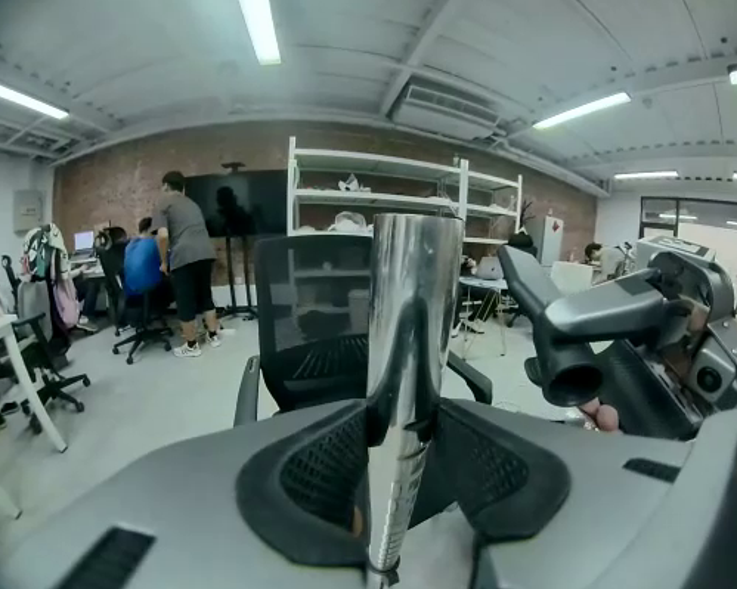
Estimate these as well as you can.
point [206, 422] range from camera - 3.8 ft
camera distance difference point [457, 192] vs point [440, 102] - 3.4 ft
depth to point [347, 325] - 2.4 ft
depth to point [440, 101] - 7.1 ft
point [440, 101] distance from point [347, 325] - 10.0 ft
